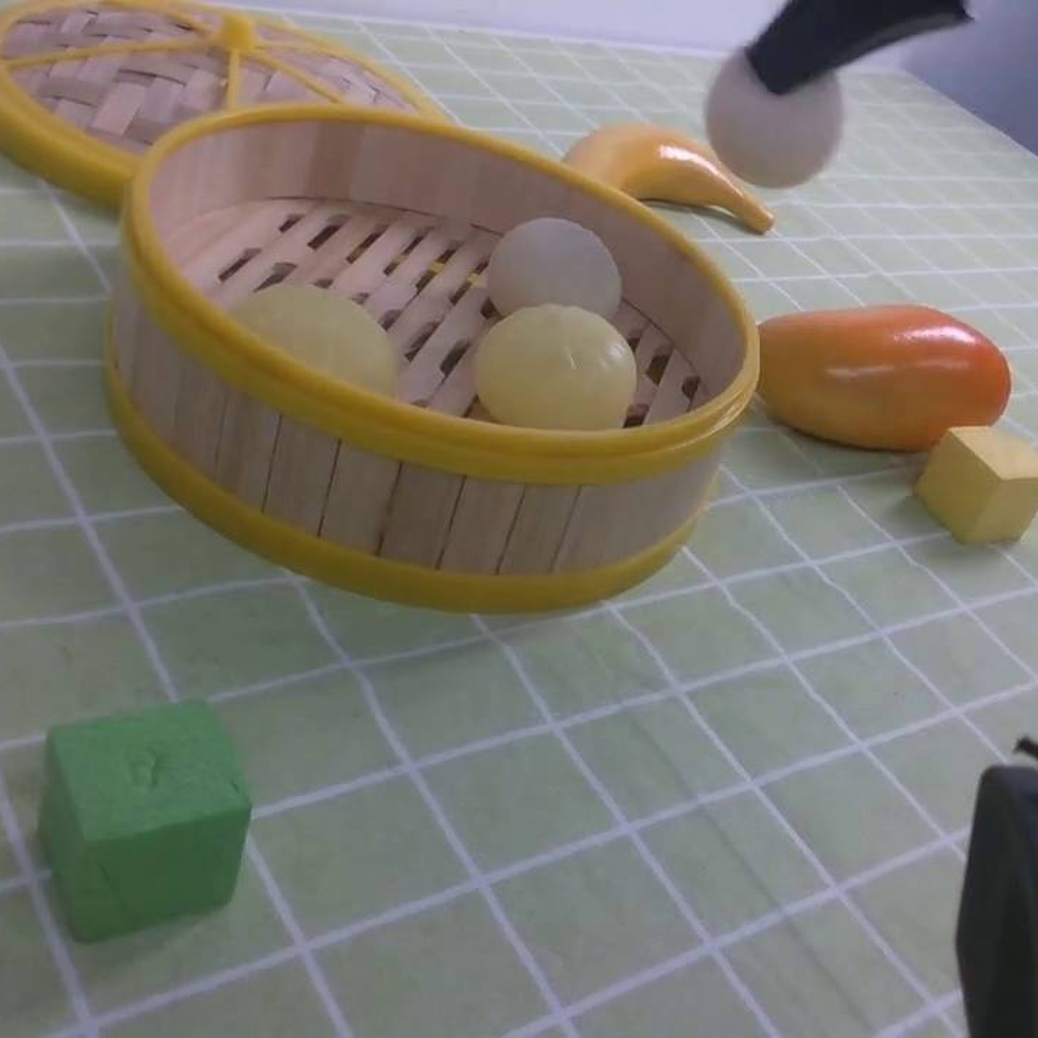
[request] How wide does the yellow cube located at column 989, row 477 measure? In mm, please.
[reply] 49 millimetres
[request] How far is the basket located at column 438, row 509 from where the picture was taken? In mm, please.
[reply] 381 millimetres
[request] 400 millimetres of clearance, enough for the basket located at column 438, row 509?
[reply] yes
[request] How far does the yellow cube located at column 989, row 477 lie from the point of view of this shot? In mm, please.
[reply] 518 millimetres
